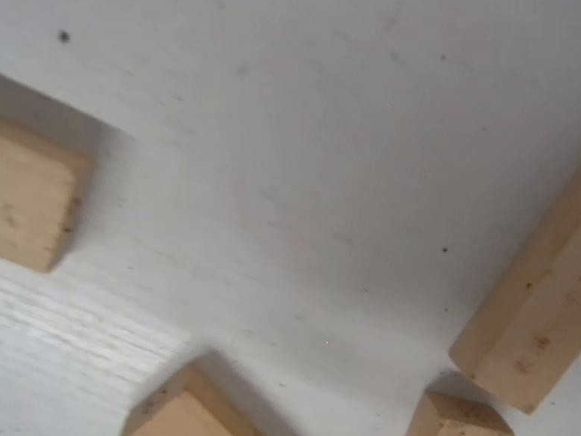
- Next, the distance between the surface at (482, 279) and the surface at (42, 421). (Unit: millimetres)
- 127 mm.
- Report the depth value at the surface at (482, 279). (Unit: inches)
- 5.5 in.
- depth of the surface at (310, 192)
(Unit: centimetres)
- 12.9 cm.
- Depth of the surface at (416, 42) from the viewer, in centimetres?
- 12.5 cm.
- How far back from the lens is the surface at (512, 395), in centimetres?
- 13.3 cm.
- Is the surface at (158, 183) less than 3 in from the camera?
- No.
